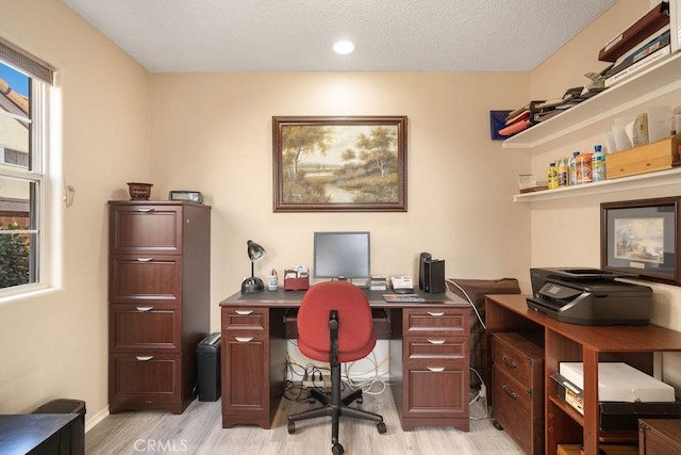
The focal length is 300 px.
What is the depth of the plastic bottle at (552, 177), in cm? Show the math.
Edges: (551, 162), (553, 188)
Real size across the line of sight ~ 18.4 cm
Size in pixels = sqrt((553 - 551)**2 + (188 - 162)**2) = 26 px
Distance from the camera = focal length * real size / size in pixels = 300 * 18.4 / 26 = 212.3 cm
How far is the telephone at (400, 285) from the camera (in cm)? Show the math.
Edges: (390, 284), (413, 284)
Real size across the line of sight ~ 18.3 cm
Size in pixels = 413 - 390 = 23 px
Distance from the camera = focal length * real size / size in pixels = 300 * 18.3 / 23 = 238.7 cm
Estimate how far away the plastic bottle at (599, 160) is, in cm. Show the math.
Edges: (598, 144), (598, 181)
Real size across the line of sight ~ 21.7 cm
Size in pixels = 181 - 144 = 37 px
Distance from the camera = focal length * real size / size in pixels = 300 * 21.7 / 37 = 175.9 cm
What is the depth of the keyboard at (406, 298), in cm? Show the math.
Edges: (383, 298), (424, 298)
Real size across the line of sight ~ 29.2 cm
Size in pixels = 424 - 383 = 41 px
Distance from the camera = focal length * real size / size in pixels = 300 * 29.2 / 41 = 213.7 cm
